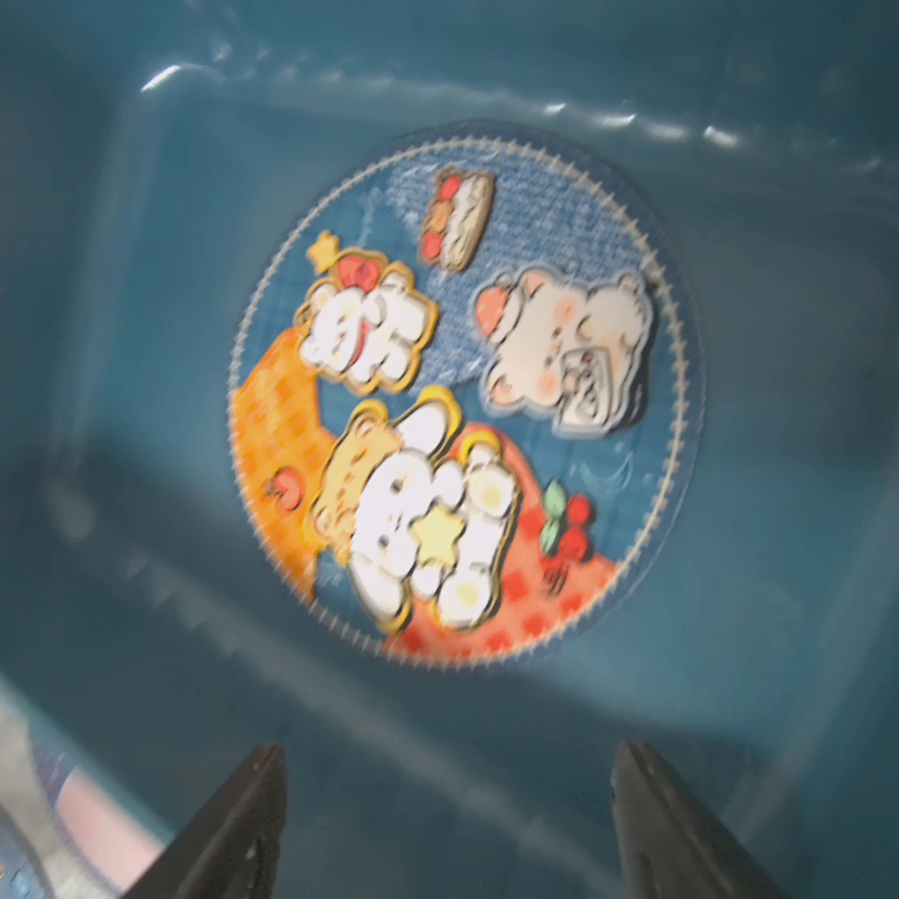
Find the true width of the sheep-print coaster at x=467, y=369. 18.4 cm
What depth does the camera see the sheep-print coaster at x=467, y=369 at? 17.8 cm
